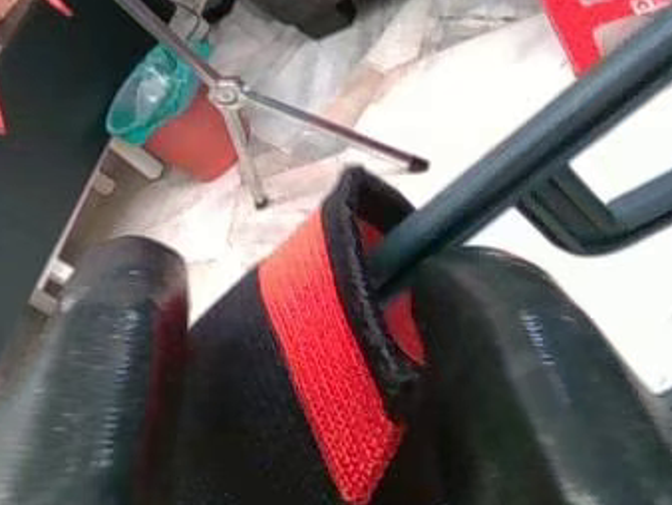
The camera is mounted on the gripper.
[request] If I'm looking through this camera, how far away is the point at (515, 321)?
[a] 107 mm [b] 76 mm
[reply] [b]
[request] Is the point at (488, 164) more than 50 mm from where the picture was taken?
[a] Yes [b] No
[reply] [a]
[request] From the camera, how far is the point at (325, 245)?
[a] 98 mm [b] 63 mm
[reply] [a]
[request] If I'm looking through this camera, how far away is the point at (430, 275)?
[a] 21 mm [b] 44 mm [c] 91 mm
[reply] [c]
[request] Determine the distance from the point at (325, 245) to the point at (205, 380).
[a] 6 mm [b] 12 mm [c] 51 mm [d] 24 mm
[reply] [d]
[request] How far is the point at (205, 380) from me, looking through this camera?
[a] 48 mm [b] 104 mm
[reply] [b]
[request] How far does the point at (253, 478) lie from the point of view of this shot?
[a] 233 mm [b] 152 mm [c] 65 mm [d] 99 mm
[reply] [d]
